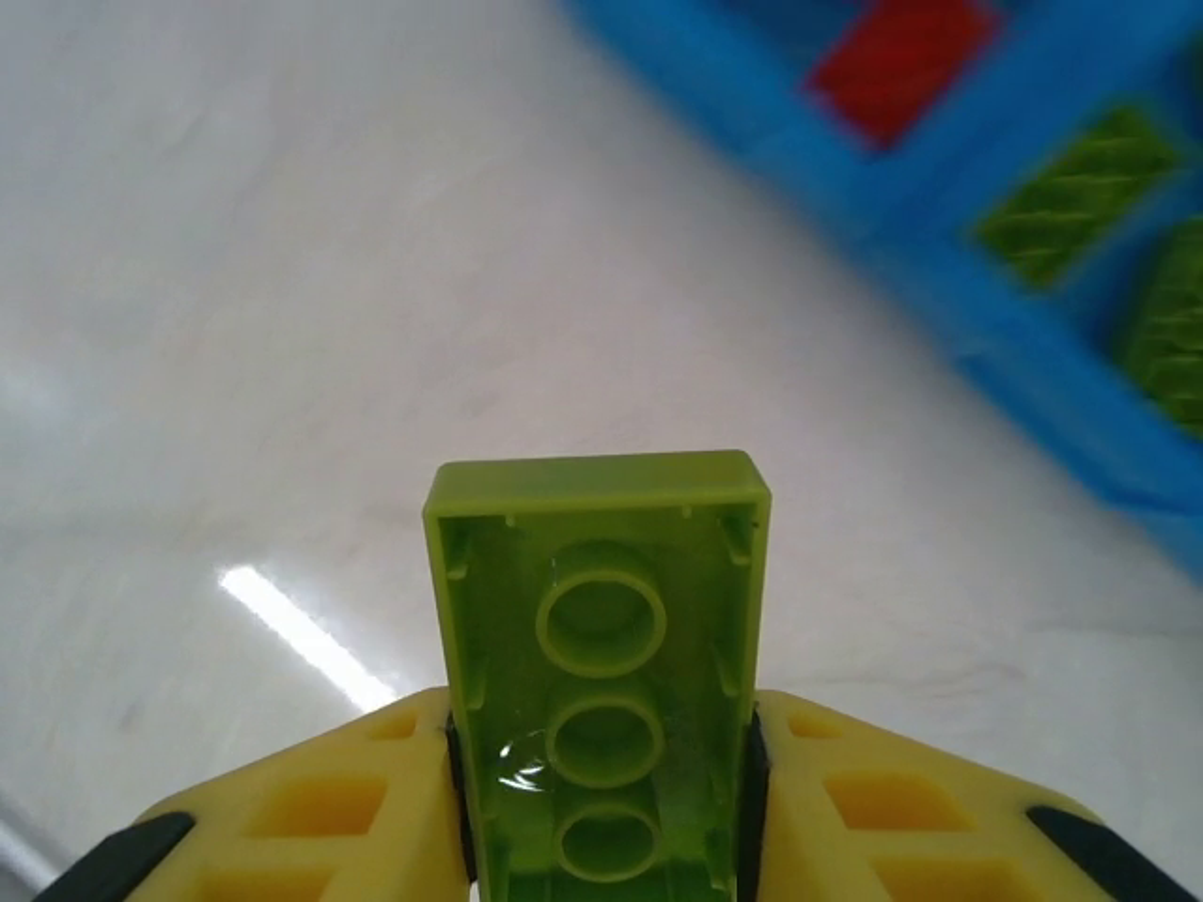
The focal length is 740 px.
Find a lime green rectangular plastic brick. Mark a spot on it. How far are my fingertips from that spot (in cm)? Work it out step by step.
Where the fingertips would meet: at (604, 732), depth ≈ 9.3 cm
Lime green rectangular plastic brick: at (598, 581), depth ≈ 7.6 cm
Ahead = object depth − fingertip depth = 7.6 − 9.3 = -1.7 cm
Right of the fingertips ≈ -0.1 cm
Down from the fingertips ≈ -2.2 cm
Total distance = √(ahead² + right² + down²) = √((-1.7)² + (-0.1)² + (-2.2)²) = 2.8 cm
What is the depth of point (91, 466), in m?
0.259
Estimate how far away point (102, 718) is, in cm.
26.2
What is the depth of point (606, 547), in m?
0.075
